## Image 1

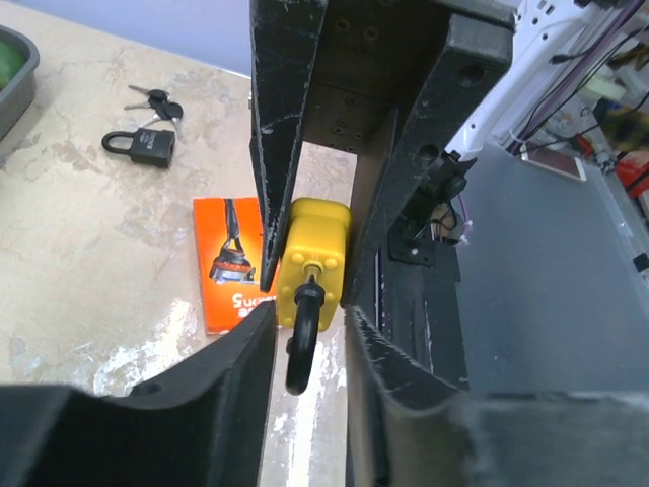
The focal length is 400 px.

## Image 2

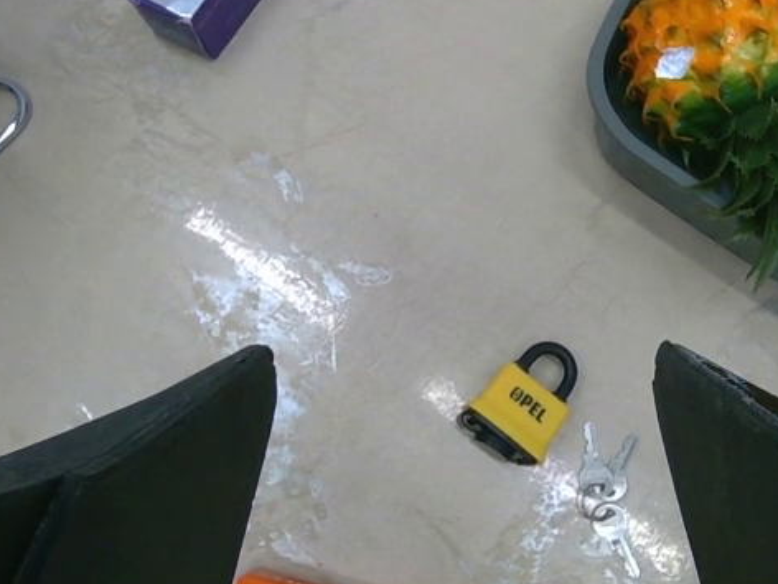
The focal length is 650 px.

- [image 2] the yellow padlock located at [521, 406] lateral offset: 3 cm to the right.
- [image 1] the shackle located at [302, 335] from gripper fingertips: 2 cm.
